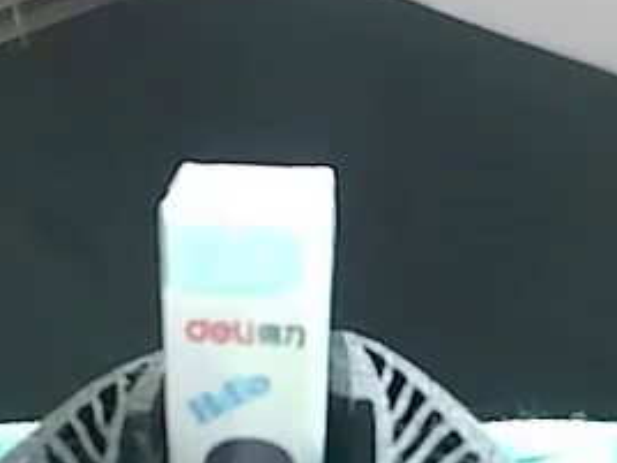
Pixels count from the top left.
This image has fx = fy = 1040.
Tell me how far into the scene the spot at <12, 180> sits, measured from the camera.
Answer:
62.0 cm.
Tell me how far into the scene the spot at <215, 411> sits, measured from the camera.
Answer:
11.8 cm.
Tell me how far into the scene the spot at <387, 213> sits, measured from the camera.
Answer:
57.6 cm.
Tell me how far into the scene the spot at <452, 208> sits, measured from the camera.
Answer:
57.5 cm.
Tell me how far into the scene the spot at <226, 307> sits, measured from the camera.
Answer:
11.4 cm.
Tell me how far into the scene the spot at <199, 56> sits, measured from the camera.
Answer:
70.8 cm.
